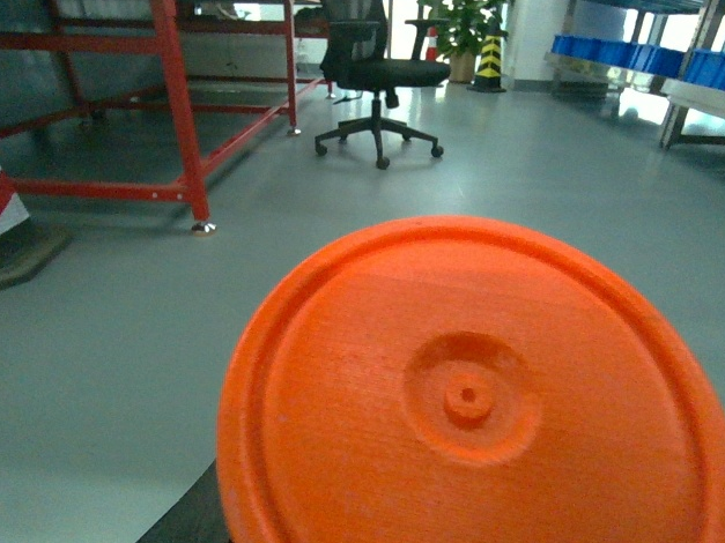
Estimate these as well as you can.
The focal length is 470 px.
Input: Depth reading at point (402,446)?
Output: Maybe 7 cm.
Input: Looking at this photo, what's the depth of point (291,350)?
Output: Close to 8 cm.
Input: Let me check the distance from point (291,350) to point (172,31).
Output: Approximately 143 cm.
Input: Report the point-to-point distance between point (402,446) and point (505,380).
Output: My estimate is 2 cm.
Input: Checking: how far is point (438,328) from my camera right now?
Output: 8 cm or so.
